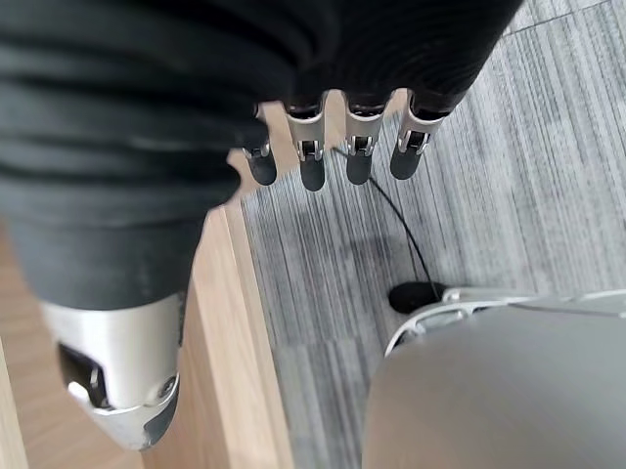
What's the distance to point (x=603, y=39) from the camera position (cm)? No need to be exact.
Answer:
49cm
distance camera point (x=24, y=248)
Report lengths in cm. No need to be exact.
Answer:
8cm
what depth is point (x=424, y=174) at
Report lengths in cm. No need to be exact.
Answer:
58cm
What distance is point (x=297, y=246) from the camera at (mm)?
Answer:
664mm
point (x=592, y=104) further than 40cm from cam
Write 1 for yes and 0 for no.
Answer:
1
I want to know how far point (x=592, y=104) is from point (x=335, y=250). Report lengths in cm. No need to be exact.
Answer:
49cm
